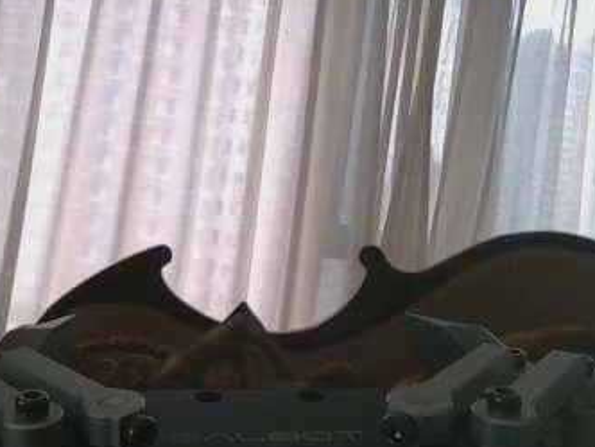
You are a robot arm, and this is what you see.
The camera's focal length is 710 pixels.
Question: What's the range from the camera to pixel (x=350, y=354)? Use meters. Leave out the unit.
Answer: 1.825

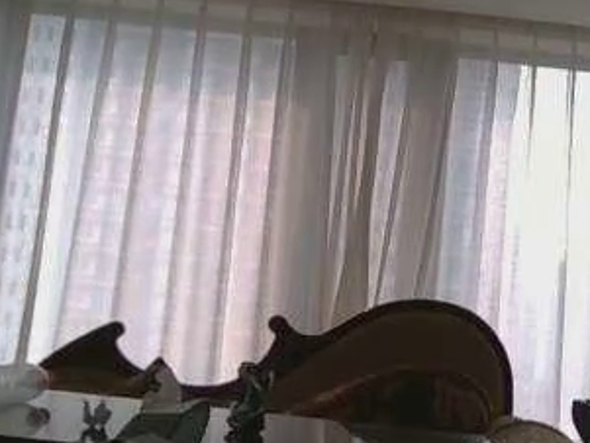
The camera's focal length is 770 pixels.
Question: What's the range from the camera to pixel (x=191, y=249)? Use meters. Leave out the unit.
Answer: 3.221

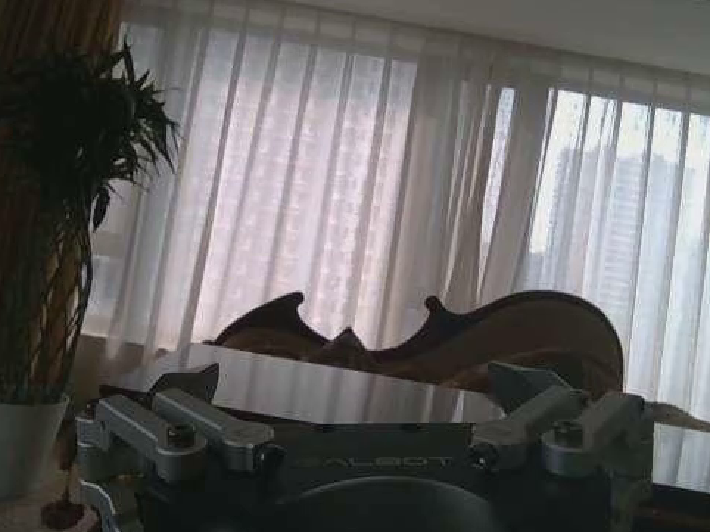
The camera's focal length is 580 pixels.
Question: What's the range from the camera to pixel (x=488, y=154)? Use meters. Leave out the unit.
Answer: 2.981

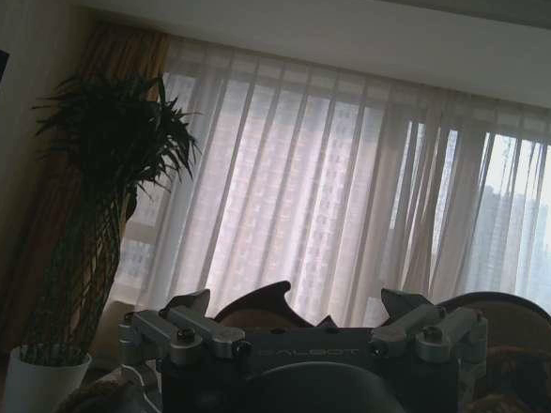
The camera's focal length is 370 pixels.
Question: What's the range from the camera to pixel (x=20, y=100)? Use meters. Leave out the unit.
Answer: 2.069

